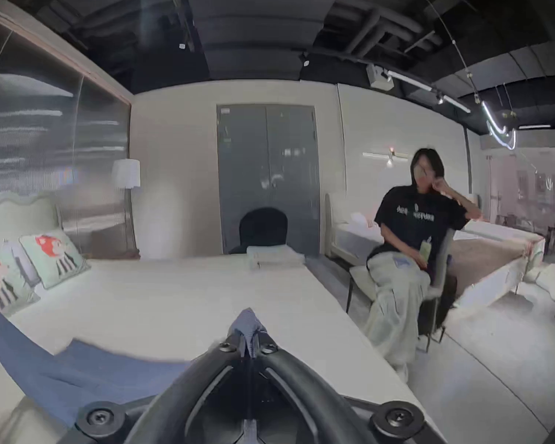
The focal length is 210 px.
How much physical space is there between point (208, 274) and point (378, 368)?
88.8cm

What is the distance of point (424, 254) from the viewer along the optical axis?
913 mm

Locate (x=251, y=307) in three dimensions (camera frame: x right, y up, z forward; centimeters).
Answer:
(-8.8, -30.2, 69.7)

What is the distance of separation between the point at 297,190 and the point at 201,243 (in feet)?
5.23

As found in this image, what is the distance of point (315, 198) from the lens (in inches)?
122.68

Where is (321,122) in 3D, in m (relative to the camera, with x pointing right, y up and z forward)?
(0.708, 1.541, 3.007)

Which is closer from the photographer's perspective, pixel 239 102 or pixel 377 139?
pixel 239 102

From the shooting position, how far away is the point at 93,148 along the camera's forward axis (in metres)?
1.72

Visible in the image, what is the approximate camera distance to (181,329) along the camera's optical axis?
20.86 inches

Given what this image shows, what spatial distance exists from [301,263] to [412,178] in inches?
34.36

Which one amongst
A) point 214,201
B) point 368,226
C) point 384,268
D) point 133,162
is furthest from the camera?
point 214,201

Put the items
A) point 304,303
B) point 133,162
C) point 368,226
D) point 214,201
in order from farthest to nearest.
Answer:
point 214,201
point 368,226
point 133,162
point 304,303

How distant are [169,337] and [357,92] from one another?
3.98m

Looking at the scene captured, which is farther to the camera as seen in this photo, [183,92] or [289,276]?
[183,92]

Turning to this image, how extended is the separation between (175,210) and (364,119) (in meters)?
3.34

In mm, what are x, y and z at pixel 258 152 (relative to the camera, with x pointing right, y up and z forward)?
(-262, 1009, 2913)

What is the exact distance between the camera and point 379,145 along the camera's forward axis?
10.363 feet

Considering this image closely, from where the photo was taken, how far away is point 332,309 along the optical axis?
0.68 m

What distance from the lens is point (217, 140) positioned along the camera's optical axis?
279.2 centimetres

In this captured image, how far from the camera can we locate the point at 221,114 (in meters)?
2.77

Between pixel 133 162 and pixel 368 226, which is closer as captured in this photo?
pixel 133 162

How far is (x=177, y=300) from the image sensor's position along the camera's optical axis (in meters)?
0.72

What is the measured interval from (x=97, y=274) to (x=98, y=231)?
1301 millimetres
